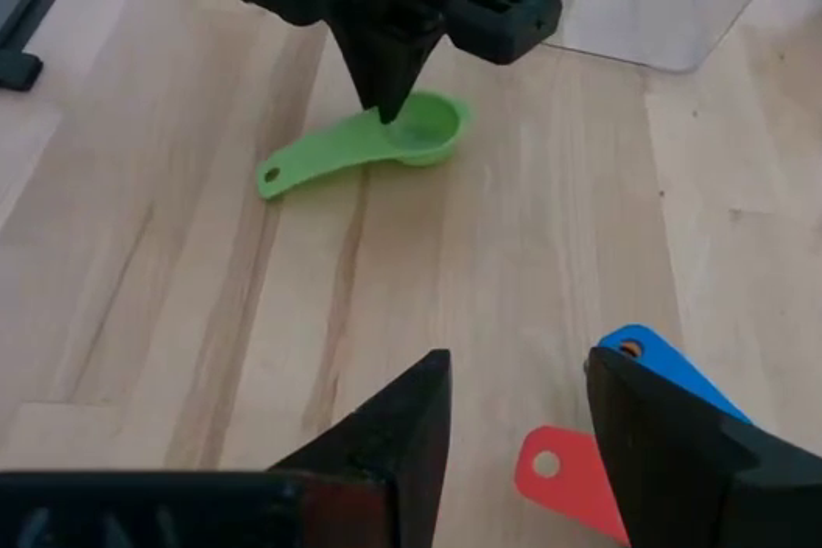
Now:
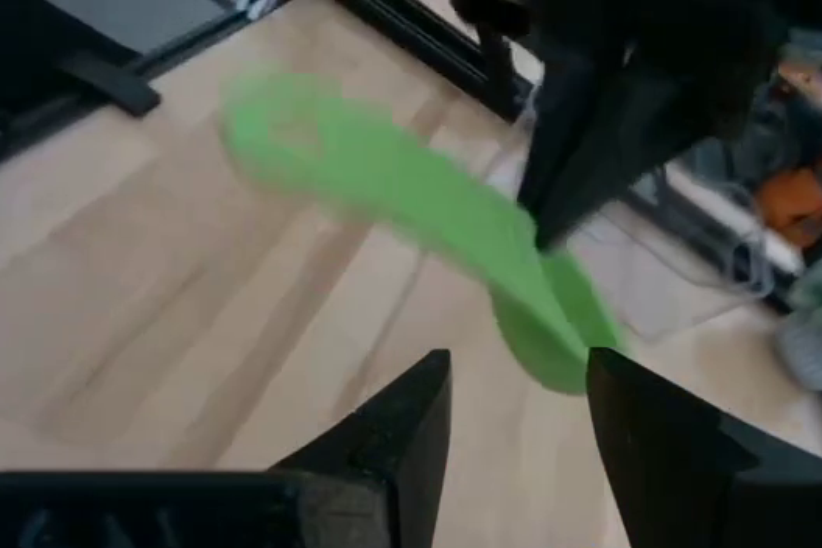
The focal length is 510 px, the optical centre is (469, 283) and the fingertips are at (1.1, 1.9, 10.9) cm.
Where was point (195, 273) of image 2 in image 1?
[148, 212]
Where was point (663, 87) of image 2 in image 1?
out of view
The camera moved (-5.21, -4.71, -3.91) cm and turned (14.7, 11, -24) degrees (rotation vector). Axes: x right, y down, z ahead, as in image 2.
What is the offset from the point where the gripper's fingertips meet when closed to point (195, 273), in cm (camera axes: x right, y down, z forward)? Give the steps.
In image 1: (148, 212)
Lens distortion: small
With the camera's turn undone = (148, 212) rotated by (-14.7, -11, 24) degrees = (49, 180)
Parallax in x = 49 - 195 = -146 px
Pixels from centre = 49 - 469 = -420 px
Depth = (focal length · move right - pixels from centre · move ahead) / parallax = (510 · (-5.21) - (-420) · (-3.91)) / (-146) = (-2657.1 - 1642.2) / (-146) = -4299.3 / (-146) = 29.4 cm
Right of the camera ≈ -15.9 cm
Down from the camera ≈ -0.6 cm
From the fingertips = (right, down, depth) - fingertips = (-15.9, -0.6, 29.4) - (1.1, 1.9, 10.9) = (-17.0, -2.5, 18.5) cm
Between the fingers? no
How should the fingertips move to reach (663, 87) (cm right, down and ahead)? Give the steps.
In image 1: out of view, so can't triangulate
Depth ≈ 14.2 cm
Right of the camera = (x - centre x) · depth / focal length = (663 - 469) · 14.2 / 510 = 5.4 cm
Down from the camera = (y - centre y) · depth / focal length = (87 - 283) · 14.2 / 510 = -5.5 cm
From the fingertips = (right, down, depth) - fingertips = (5.4, -5.5, 14.2) - (1.1, 1.9, 10.9) = (4.3, -7.4, 3.3) cm
Between the fingers? no
